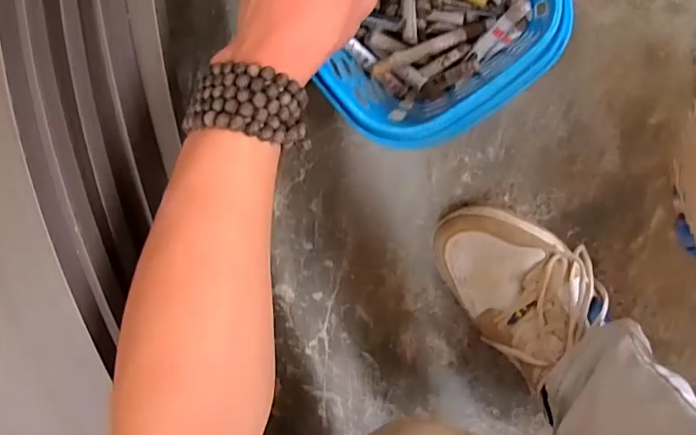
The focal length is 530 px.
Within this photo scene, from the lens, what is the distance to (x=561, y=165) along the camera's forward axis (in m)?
0.448

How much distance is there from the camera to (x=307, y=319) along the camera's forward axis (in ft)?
1.802

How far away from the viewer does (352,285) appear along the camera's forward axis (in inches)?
20.85

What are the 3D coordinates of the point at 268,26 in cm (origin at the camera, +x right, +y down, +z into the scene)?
(-4.8, -10.6, 27.9)

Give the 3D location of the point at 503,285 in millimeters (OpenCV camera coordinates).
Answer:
(133, 58, 435)

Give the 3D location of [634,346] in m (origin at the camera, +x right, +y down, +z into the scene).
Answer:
(0.198, 0.090, 0.319)

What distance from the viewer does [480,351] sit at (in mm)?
515

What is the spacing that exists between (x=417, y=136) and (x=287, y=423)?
0.399 m

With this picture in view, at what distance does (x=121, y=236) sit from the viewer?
0.328 meters

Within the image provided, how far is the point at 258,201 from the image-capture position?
27.3cm

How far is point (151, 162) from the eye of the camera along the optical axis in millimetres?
379

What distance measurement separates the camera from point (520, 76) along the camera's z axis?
12.99 inches

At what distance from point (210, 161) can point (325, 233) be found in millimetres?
266

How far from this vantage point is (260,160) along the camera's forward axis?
273 mm
